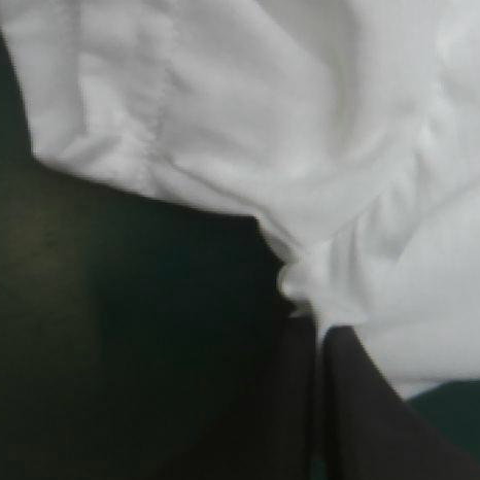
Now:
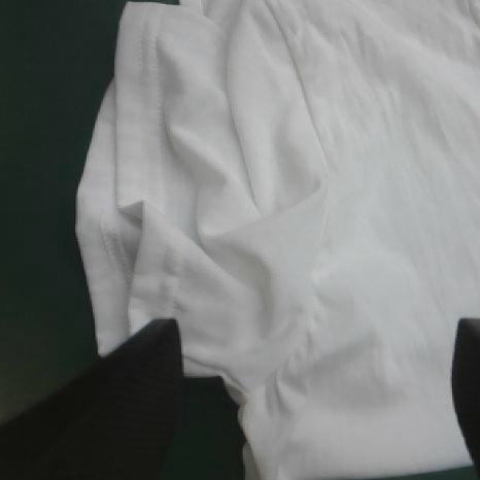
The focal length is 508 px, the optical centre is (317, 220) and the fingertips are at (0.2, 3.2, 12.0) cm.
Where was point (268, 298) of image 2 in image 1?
[349, 83]
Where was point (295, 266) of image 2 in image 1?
[404, 17]
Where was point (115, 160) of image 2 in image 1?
out of view
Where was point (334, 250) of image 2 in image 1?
out of view
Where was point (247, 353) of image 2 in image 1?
[305, 184]
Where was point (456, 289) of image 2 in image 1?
out of view
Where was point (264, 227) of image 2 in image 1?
out of view
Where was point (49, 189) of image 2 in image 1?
out of view
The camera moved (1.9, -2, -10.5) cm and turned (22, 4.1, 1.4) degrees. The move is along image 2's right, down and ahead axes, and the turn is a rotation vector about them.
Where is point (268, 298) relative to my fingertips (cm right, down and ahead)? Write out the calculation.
Same point in image 1: (349, 83)
Lens distortion: small
With the camera's turn undone = (349, 83) rotated by (-22, -4.1, -1.4) degrees = (311, 281)
Shift in x = 311 - 268 = 43 px
Pixels from centre = 311 - 317 = -6 px
Depth = (focal length * move right - pixels from centre * move ahead) / shift = (508 * 1.9 - (-6) * (-10.5)) / 43 = (965.2 - 63) / 43 = 902.2 / 43 = 21.0 cm
Right of the camera = (x - centre x) * depth / focal length = (268 - 317) * 21.0 / 508 = -2.0 cm
Down from the camera = (y - centre y) * depth / focal length = (298 - 220) * 21.0 / 508 = 3.2 cm
Offset = (right, down, depth) - fingertips = (-2.0, 3.2, 21.0) - (0.2, 3.2, 12.0) = (-2.2, 0.0, 9.0) cm
Between the fingers? no
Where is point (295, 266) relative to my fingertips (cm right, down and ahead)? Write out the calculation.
Same point in image 1: (404, 17)
Lens distortion: small
With the camera's turn undone = (404, 17) rotated by (-22, -4.1, -1.4) degrees = (359, 221)
Shift in x = 359 - 295 = 64 px
Pixels from centre = 359 - 317 = 42 px
Depth = (focal length * move right - pixels from centre * move ahead) / shift = (508 * 1.9 - 42 * (-10.5)) / 64 = (965.2 - (-441)) / 64 = 1406.2 / 64 = 22.0 cm
Right of the camera = (x - centre x) * depth / focal length = (295 - 317) * 22.0 / 508 = -1.0 cm
Down from the camera = (y - centre y) * depth / focal length = (266 - 220) * 22.0 / 508 = 2.0 cm
Offset = (right, down, depth) - fingertips = (-1.0, 2.0, 22.0) - (0.2, 3.2, 12.0) = (-1.2, -1.2, 10.0) cm
Between the fingers? no
